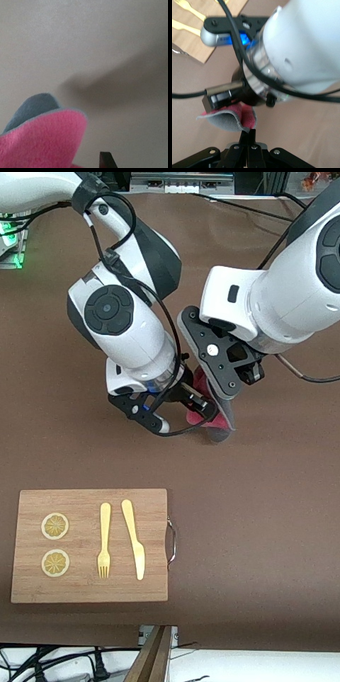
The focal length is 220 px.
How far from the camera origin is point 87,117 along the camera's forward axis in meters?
0.356

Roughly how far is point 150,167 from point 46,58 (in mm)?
237

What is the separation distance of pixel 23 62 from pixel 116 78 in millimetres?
146

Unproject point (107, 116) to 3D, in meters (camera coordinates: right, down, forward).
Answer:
(0.035, 0.050, 0.349)

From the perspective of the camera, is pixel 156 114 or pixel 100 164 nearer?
pixel 100 164

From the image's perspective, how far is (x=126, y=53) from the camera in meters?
0.310

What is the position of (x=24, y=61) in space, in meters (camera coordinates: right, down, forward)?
(-0.095, -0.035, 0.344)

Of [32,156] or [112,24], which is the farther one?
[112,24]

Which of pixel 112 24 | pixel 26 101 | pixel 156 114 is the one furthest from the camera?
pixel 156 114

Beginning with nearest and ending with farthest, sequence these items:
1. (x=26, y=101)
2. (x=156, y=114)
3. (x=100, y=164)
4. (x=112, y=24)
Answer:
(x=100, y=164)
(x=26, y=101)
(x=112, y=24)
(x=156, y=114)

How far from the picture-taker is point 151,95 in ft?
1.064

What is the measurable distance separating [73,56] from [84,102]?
0.246 feet

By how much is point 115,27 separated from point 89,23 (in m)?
0.036

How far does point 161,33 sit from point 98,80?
105 mm

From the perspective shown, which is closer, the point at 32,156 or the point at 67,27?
the point at 32,156

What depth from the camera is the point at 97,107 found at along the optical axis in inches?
13.63

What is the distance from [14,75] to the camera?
0.356 m

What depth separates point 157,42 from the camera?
0.298 metres

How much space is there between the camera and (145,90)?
1.061 ft

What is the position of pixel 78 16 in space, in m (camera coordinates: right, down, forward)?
(-0.007, -0.093, 0.305)

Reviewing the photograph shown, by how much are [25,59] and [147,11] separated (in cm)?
18.8

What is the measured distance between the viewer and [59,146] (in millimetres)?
159

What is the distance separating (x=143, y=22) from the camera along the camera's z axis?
0.293 metres
